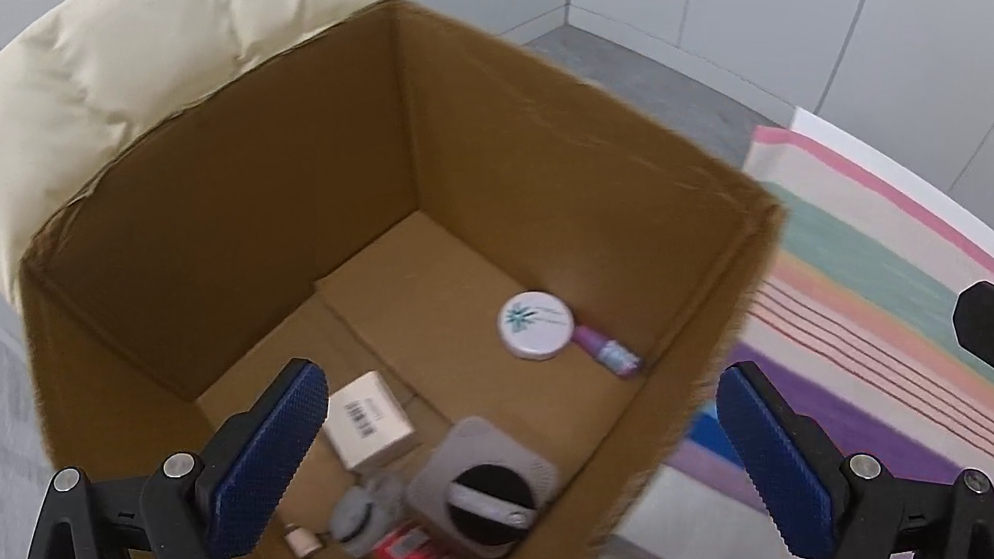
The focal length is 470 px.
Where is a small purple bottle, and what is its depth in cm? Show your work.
Position in the image: (610, 354)
Endpoints: (574, 328), (637, 372)
Apparent size = sqrt((637 - 574)^2 + (372 - 328)^2) = 77 px
True size ≈ 6.1 cm
Distance from the camera = focal length * true size / apparent size = 470 * 6.1 / 77 = 37.2 cm
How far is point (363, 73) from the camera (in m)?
0.297
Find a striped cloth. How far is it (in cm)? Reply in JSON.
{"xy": [848, 326], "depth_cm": 32.6}
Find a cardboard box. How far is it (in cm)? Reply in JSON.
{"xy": [351, 209], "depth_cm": 36.6}
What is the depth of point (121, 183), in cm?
18.6
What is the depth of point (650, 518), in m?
0.248
